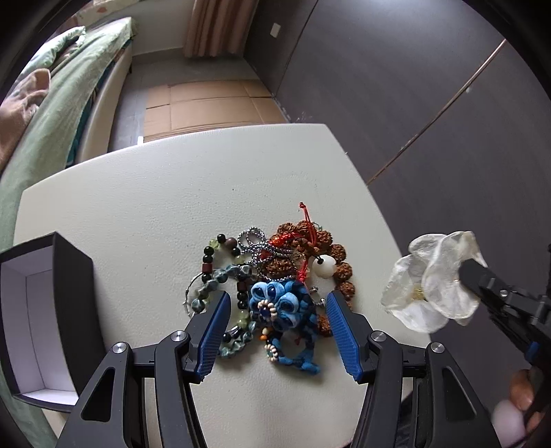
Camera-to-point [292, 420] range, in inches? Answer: Around 4.9 inches
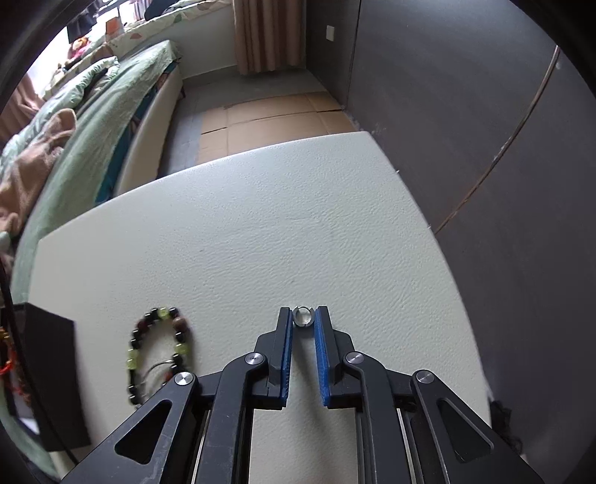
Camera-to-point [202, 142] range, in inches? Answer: Around 33.0 inches
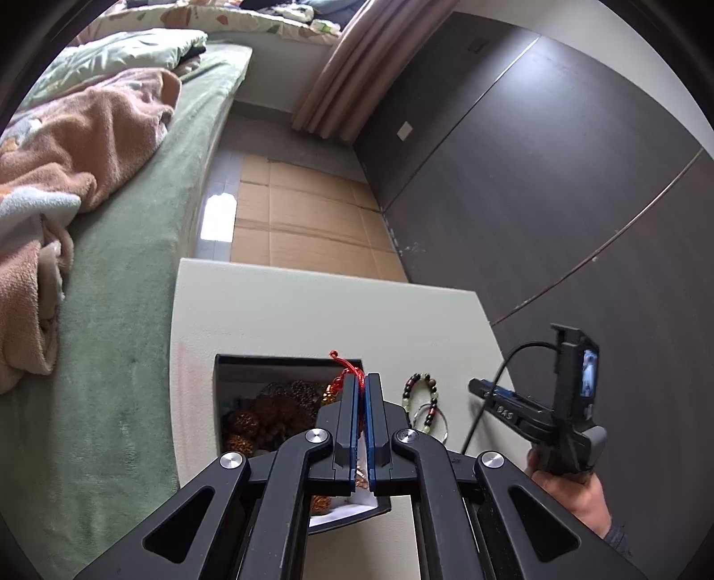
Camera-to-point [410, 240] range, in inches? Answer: Around 43.2 inches
